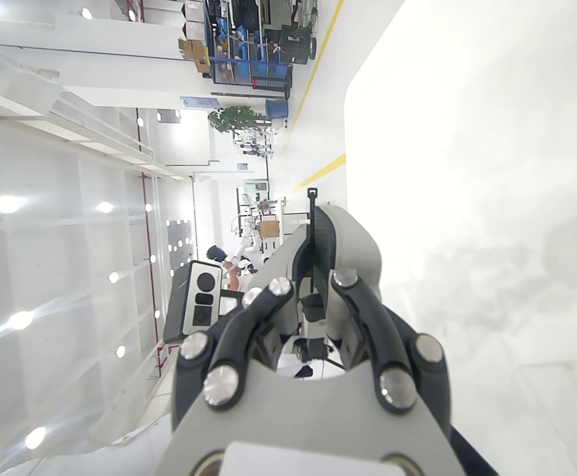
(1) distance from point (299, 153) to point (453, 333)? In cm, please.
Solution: 417.4
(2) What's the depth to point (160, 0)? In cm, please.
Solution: 525.2
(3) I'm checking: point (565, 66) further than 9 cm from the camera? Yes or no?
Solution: Yes.
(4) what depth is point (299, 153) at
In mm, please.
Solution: 4095
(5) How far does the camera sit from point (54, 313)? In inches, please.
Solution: 177.6
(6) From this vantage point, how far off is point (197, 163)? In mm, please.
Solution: 6959
